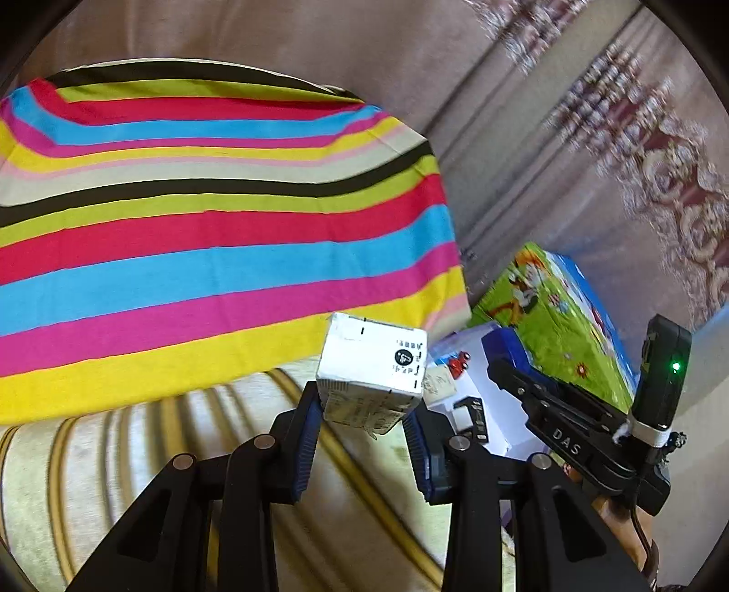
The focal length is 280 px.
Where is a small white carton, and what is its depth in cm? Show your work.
Location: (372, 368)
Edge pixels: (317, 367), (422, 388)
Size in pixels = √((422 − 317)² + (388 − 367)²) = 107 px
Real size ≈ 3.2 cm
Distance = focal length × real size / size in pixels = 280 × 3.2 / 107 = 8.4 cm
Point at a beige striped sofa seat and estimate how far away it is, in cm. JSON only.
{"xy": [136, 455], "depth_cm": 10.1}
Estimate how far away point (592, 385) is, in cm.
51.0
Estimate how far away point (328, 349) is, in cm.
8.4
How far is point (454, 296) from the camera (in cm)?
42.0
